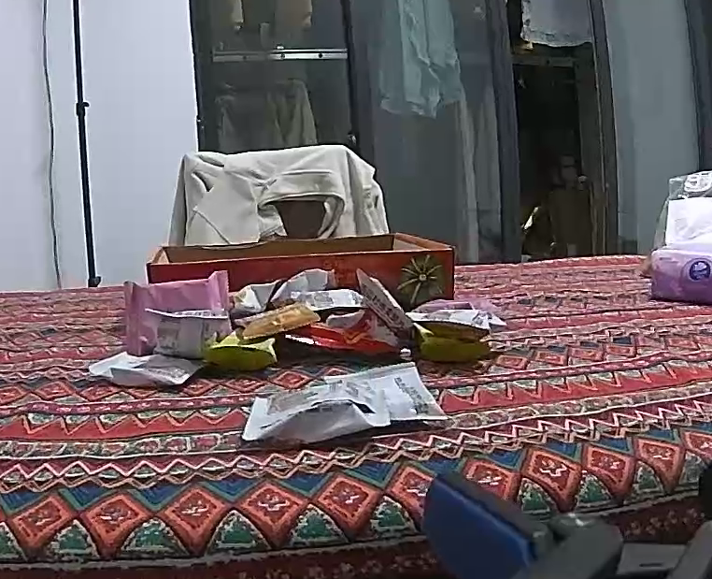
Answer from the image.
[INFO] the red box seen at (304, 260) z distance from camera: 0.71 metres
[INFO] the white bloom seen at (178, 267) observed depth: No white bloom visible
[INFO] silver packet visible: YES
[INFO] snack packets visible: YES
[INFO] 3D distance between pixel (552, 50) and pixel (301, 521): 3.43 metres
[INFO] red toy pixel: No red toy in this image
